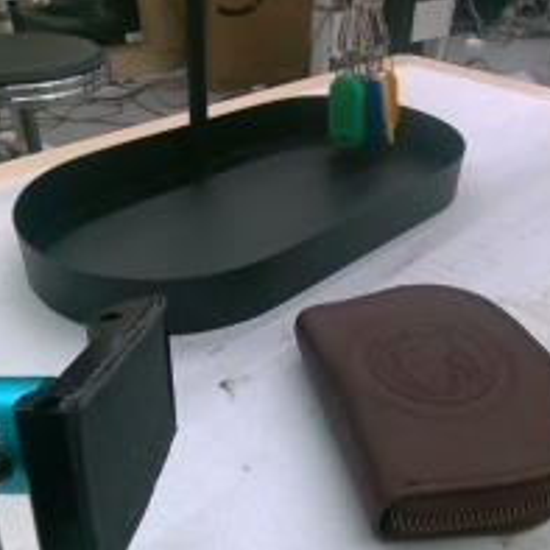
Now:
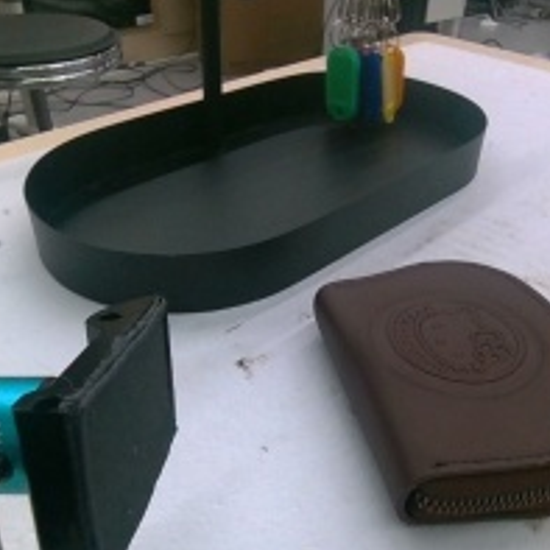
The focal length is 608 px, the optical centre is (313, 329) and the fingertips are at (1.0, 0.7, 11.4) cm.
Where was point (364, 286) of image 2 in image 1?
[343, 309]
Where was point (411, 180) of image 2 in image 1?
[393, 203]
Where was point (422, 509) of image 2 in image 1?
[396, 527]
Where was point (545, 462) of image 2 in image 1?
[513, 480]
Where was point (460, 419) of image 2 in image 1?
[433, 440]
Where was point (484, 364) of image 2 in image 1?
[456, 386]
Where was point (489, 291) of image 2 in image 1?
[464, 314]
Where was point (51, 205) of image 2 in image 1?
[39, 229]
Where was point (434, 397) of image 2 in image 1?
[408, 418]
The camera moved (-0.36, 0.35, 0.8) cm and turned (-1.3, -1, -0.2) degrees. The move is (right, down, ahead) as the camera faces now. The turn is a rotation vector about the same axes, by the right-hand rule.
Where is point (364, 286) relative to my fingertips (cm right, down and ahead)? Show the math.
Match in image 1: (343, 309)
Lens distortion: small
Without the rotation = (343, 309) rotated by (1.3, 1, 0.2) degrees = (354, 295)
Shift in x = 354 - 364 = -10 px
Pixels from centre = 354 - 313 = 41 px
Depth = (focal length × move right - pixels from centre × move ahead) / shift = (608 × (-0.36) - 41 × 0.8) / (-10) = (-218.88 - 32.8) / (-10) = -251.68 / (-10) = 25.2 cm
Right of the camera = (x - centre x) × depth / focal length = (364 - 313) × 25.2 / 608 = 2.1 cm
Down from the camera = (y - centre y) × depth / focal length = (286 - 329) × 25.2 / 608 = -1.8 cm
From the fingertips = (right, down, depth) - fingertips = (2.1, -1.8, 25.2) - (1.0, 0.7, 11.4) = (1.1, -2.5, 13.8) cm
Between the fingers? no
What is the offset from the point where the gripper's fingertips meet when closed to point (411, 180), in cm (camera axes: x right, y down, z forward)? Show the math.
Match in image 1: (393, 203)
Lens distortion: small
Without the rotation = (393, 203) rotated by (1.3, 1, 0.2) degrees = (405, 189)
Shift in y = 189 - 180 = 9 px, too small to triangulate
Estimated depth ≈ 32.2 cm
Right of the camera = (x - centre x) × depth / focal length = (411 - 313) × 32.2 / 608 = 5.2 cm
Down from the camera = (y - centre y) × depth / focal length = (180 - 329) × 32.2 / 608 = -7.9 cm
From the fingertips = (right, down, depth) - fingertips = (5.2, -7.9, 32.2) - (1.0, 0.7, 11.4) = (4.2, -8.6, 20.8) cm
Between the fingers? no
